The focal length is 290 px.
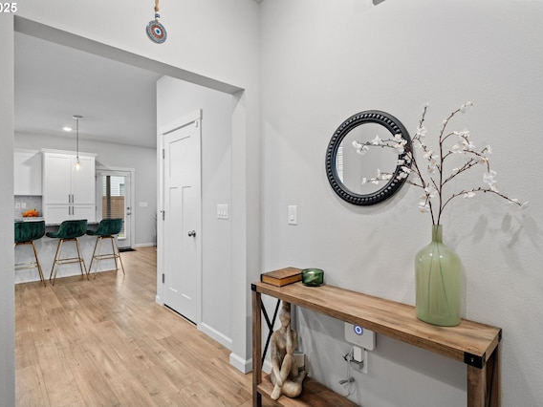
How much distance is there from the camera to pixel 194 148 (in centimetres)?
303

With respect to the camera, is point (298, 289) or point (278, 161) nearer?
point (298, 289)

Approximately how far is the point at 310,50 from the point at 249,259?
1.48 m

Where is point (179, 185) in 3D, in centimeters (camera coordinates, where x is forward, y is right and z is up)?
(334, -103, 20)

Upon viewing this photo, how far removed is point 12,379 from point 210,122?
7.18 ft

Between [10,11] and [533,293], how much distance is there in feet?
7.87

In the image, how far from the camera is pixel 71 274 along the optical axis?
17.0 feet

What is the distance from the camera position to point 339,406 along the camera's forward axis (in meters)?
1.56

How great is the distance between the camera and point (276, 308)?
191 centimetres

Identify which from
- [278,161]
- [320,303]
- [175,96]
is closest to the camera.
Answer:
[320,303]

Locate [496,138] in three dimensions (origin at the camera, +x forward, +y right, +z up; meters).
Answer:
(1.15, 0.90, 0.26)

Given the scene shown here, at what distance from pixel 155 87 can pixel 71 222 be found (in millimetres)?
2638

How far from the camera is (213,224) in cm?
275

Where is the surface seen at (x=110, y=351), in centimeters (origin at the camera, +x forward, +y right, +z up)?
(254, -137, -126)

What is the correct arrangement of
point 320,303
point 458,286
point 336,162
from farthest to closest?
point 336,162 > point 320,303 > point 458,286

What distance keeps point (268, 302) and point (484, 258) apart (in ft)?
4.58

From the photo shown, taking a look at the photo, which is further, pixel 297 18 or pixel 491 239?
pixel 297 18

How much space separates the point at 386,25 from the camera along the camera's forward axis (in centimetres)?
148

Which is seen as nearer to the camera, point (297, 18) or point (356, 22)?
point (356, 22)

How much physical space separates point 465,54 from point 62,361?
3.33 meters

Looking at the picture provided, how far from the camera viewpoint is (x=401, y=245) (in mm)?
1421

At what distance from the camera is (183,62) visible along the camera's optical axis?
71.7 inches

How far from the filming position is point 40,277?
479 cm
